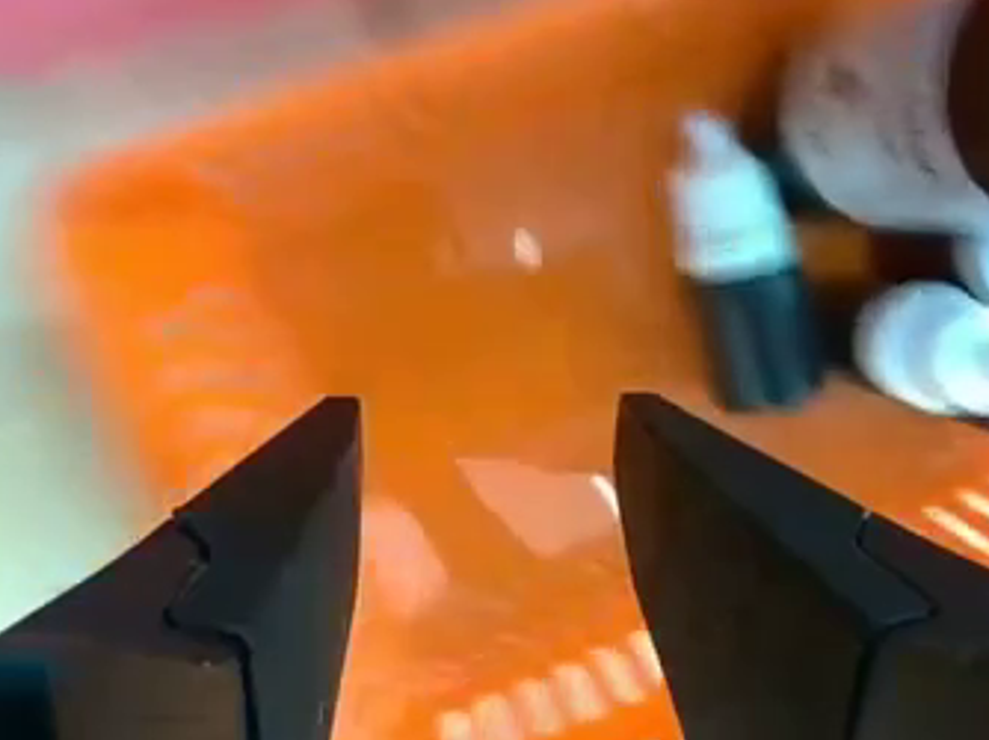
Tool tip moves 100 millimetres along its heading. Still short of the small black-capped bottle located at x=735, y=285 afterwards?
no
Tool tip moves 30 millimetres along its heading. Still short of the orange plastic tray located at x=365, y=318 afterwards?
yes
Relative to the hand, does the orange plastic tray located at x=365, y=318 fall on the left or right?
left
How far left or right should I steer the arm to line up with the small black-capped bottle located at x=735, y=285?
right 3.9 centimetres
